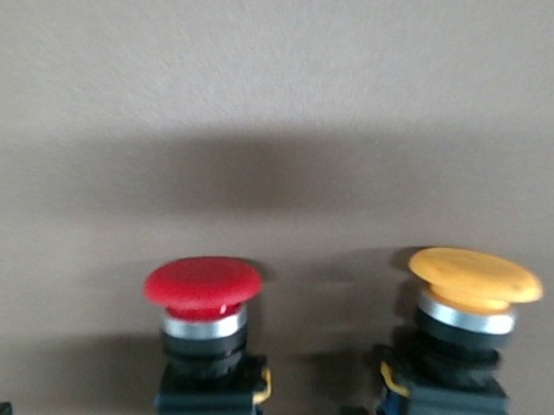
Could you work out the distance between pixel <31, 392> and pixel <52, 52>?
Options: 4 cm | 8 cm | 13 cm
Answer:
13 cm
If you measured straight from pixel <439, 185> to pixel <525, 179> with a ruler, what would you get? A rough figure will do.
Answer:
3 cm.
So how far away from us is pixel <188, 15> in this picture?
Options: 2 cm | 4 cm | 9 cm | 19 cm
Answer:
19 cm
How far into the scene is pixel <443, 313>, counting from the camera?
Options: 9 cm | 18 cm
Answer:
18 cm
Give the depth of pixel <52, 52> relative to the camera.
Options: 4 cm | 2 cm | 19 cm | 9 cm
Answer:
19 cm
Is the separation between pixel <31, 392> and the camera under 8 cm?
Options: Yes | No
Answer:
No
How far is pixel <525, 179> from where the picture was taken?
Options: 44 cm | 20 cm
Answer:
20 cm
